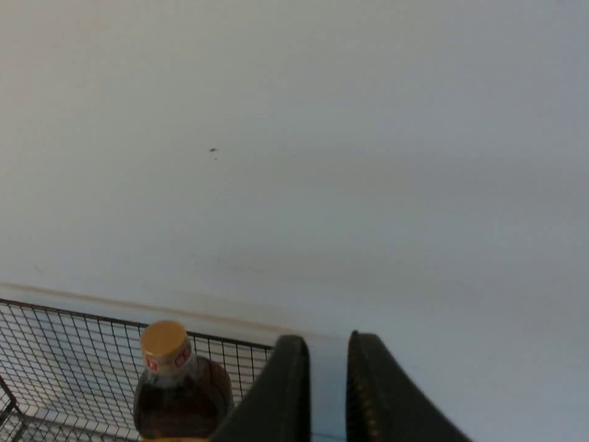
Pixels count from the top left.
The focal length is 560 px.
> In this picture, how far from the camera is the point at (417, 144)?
36.9 centimeters
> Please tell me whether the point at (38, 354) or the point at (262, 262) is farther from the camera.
The point at (38, 354)
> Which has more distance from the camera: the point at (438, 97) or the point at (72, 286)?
The point at (72, 286)
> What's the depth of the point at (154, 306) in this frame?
56.3 centimeters
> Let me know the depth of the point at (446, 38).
31.8 centimeters
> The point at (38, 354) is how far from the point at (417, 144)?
52.6 centimeters
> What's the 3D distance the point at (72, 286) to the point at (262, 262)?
22.1 centimeters
